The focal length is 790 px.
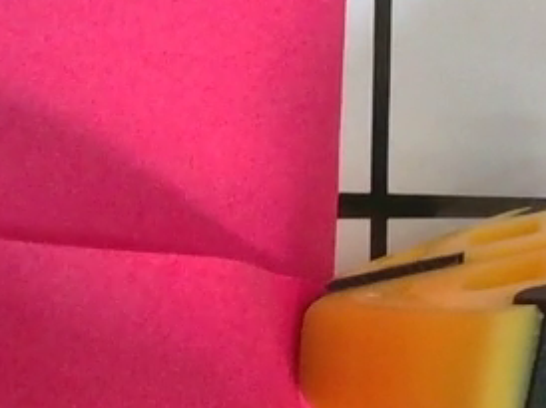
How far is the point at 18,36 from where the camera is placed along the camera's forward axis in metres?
0.089

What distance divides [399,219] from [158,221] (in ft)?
0.149

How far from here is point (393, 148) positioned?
5.02 inches

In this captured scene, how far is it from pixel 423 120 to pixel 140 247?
57mm

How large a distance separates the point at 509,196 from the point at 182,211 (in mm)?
73

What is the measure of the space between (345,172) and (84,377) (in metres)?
0.052

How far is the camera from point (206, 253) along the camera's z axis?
10.3cm

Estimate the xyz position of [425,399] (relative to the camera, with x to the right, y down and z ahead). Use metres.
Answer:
(0.018, 0.022, 0.088)

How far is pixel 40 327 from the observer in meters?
0.085

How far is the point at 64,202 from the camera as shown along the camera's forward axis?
0.092 m

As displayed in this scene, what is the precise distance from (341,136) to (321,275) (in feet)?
0.070

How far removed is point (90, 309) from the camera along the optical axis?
0.088 metres

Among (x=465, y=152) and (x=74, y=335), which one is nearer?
(x=74, y=335)

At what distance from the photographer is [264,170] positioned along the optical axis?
4.33 inches

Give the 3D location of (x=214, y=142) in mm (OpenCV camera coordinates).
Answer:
(-7, -8, 105)

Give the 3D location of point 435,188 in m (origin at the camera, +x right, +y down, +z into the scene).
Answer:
(0.028, -0.003, 0.134)

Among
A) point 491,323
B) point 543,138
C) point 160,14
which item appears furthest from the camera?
point 543,138

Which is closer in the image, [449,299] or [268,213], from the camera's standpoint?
[449,299]

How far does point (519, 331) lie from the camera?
78 millimetres

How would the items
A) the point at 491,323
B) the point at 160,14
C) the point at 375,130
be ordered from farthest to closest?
the point at 375,130
the point at 160,14
the point at 491,323

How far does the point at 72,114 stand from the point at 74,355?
2.7 cm

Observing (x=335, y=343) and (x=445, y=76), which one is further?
(x=445, y=76)

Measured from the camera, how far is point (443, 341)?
8.5 cm
